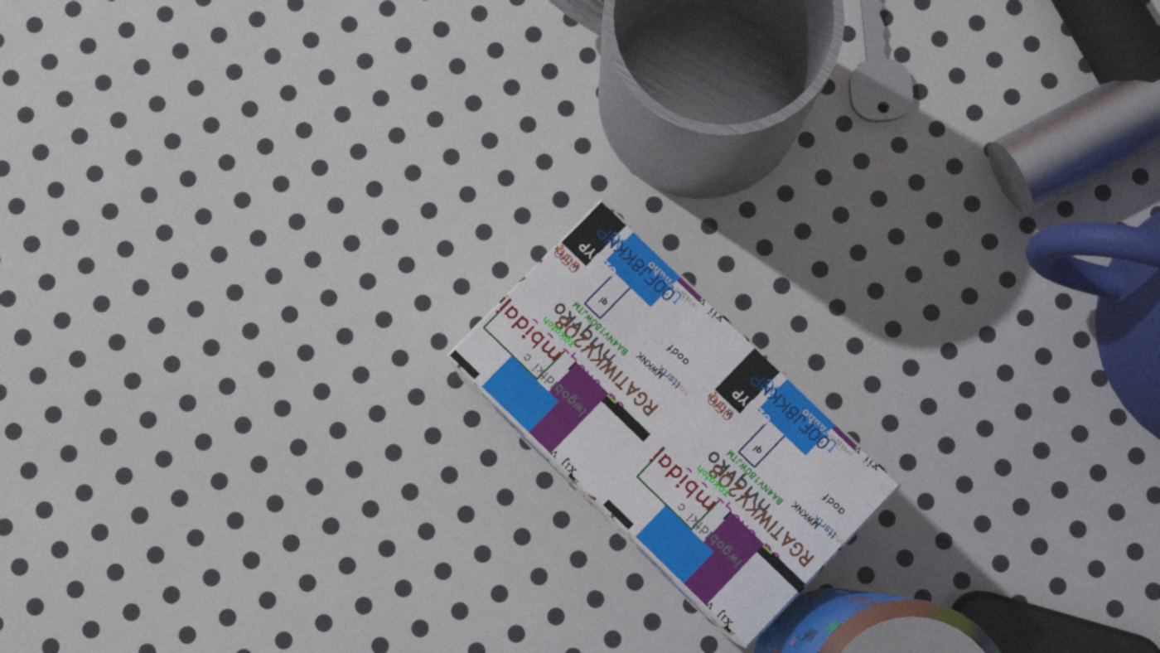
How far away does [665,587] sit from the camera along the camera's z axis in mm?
560

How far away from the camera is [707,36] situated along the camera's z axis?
1.899ft

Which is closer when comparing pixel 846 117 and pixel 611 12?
pixel 611 12

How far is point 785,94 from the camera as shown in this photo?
57.6 cm

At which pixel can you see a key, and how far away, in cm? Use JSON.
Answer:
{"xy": [878, 74], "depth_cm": 57.8}

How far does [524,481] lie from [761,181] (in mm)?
127

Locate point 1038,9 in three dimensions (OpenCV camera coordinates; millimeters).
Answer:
(155, -107, 585)

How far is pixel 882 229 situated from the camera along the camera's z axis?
57.5 centimetres

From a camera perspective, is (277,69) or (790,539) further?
(277,69)

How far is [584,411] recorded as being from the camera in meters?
0.49

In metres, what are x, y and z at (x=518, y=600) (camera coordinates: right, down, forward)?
(-0.020, 0.089, 0.559)

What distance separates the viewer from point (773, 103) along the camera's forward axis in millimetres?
576

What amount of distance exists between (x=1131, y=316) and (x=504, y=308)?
0.20 m

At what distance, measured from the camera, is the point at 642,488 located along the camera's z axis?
487 millimetres

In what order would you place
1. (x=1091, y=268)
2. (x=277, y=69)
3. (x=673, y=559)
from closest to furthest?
(x=673, y=559), (x=1091, y=268), (x=277, y=69)

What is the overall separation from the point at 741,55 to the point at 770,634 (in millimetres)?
191

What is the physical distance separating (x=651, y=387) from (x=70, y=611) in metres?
0.21

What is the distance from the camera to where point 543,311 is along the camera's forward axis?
0.49 metres
